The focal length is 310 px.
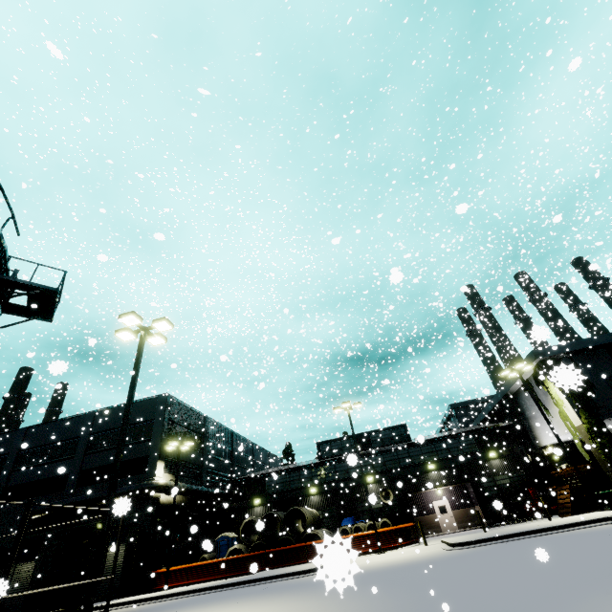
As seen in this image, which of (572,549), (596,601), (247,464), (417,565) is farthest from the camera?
(247,464)

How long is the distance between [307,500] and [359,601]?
82.5ft

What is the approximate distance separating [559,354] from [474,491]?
48.6ft

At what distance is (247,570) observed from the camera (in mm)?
21828

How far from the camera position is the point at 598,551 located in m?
9.56

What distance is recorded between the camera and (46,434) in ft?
103

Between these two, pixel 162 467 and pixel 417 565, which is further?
pixel 162 467

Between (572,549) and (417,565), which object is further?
(417,565)

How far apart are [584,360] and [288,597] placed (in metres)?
27.1

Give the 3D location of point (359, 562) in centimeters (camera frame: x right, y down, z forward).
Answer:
(325, 1573, 1875)

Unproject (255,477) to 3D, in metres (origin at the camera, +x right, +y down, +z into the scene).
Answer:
(-5.48, 18.74, 33.41)

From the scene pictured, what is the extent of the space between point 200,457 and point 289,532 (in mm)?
14395

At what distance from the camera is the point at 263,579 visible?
17.4 meters

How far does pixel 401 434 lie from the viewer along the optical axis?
1395 inches

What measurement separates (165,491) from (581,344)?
117 ft

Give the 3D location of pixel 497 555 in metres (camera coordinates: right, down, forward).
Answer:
(7.69, 9.99, 12.27)

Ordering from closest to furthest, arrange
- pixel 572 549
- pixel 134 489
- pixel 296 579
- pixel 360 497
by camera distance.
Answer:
pixel 572 549 < pixel 296 579 < pixel 134 489 < pixel 360 497

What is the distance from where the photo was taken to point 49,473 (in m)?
28.9

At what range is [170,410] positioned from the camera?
31.0 m

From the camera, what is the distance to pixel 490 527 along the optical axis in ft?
78.1

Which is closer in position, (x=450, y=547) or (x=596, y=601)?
(x=596, y=601)

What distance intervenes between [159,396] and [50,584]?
1700 cm

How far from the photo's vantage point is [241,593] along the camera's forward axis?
15.0m
